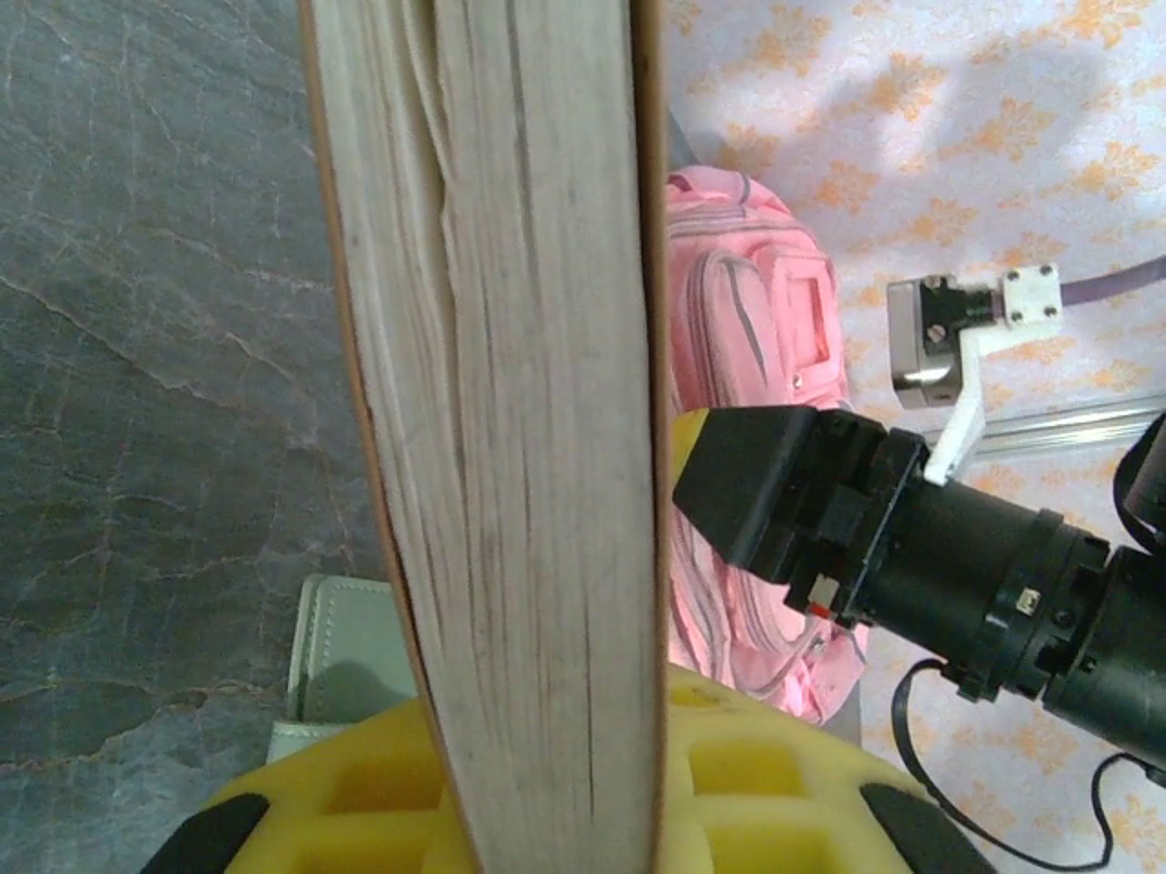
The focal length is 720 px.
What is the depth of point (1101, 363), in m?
0.74
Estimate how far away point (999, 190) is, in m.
0.59
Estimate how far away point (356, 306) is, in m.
0.04
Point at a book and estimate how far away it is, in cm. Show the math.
Position in the image: (492, 144)
Endpoints: (365, 438), (662, 434)
Size in the image = sqrt((662 - 365)^2 + (438 - 434)^2) = 297 px
Physical size ≈ 1.9 cm
Distance from the camera = focal length * physical size / size in the image = 720 * 1.9 / 297 = 4.6 cm
